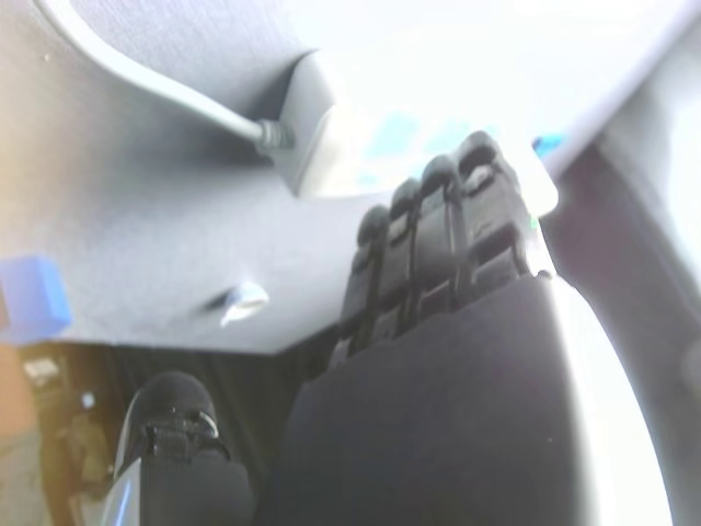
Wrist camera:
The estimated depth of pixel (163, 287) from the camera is 11.4 inches.
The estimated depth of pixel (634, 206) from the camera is 22.4 inches.
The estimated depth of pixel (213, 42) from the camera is 5.2 inches.
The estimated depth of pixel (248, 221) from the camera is 10.3 inches.
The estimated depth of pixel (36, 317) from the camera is 7.0 inches.
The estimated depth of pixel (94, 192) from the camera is 6.7 inches.
